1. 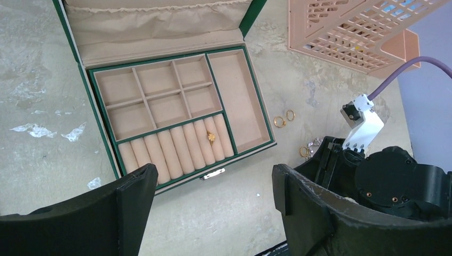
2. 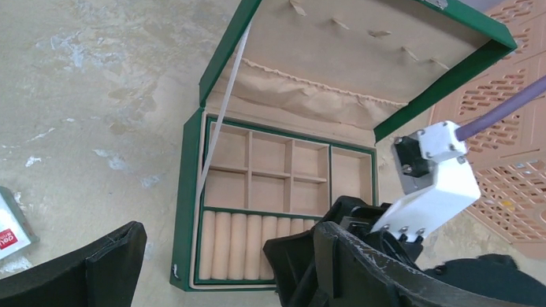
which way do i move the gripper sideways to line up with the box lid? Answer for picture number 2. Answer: right
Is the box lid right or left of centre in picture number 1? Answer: left
